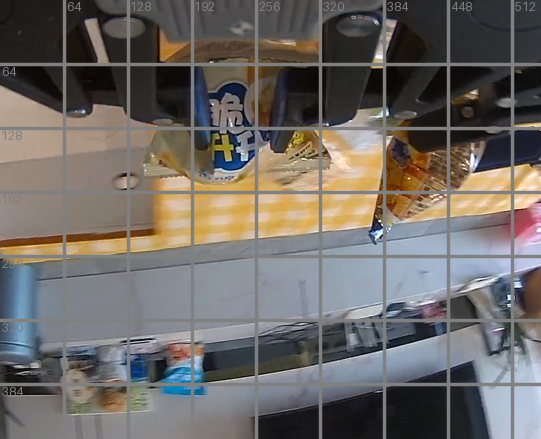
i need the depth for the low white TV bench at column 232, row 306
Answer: around 1.63 metres
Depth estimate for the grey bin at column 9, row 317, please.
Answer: around 1.26 metres
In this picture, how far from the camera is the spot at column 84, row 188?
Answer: around 0.40 metres
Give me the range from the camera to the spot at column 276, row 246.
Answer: around 1.72 metres
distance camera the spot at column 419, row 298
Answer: around 1.83 metres
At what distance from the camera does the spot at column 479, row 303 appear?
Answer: around 1.98 metres
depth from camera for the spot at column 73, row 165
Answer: around 0.41 metres
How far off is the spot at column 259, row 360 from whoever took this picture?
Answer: around 1.79 metres
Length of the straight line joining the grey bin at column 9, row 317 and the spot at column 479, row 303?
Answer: around 2.29 metres
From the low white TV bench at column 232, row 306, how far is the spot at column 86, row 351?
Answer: around 0.68 metres
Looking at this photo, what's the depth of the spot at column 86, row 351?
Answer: around 1.53 metres
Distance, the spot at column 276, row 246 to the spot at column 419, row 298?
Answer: around 0.76 metres
